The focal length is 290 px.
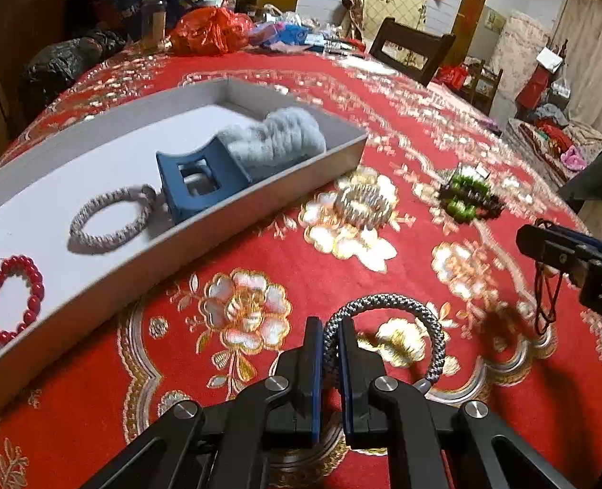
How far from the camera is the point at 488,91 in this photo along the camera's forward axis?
2.544 meters

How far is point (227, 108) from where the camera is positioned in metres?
0.317

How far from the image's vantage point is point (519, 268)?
197 millimetres

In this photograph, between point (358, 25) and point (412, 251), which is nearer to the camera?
point (412, 251)

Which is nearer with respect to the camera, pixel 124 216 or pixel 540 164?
pixel 124 216

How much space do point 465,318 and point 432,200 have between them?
122 mm

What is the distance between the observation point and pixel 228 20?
55.5cm

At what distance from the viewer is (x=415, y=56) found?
8.271 feet

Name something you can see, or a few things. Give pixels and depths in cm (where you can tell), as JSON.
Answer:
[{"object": "red bead bracelet", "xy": [13, 298]}, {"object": "beige braided ring", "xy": [110, 226]}, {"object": "fluffy grey scrunchie", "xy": [279, 138], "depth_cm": 19.8}, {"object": "white box", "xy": [189, 252], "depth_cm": 15.0}, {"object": "grey braided cord bracelet", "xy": [391, 302]}]

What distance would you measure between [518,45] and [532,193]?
364.3 centimetres

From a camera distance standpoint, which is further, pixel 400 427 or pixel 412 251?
pixel 412 251

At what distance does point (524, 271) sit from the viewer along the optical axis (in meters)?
0.195

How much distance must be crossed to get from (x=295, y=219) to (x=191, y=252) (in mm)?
75

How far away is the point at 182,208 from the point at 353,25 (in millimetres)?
2965

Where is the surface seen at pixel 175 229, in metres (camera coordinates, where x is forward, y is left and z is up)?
(0.131, 0.060, 0.007)

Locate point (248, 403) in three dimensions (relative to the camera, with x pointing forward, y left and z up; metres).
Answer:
(0.070, 0.015, -0.042)

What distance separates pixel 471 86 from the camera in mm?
2542

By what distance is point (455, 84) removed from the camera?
259.9cm
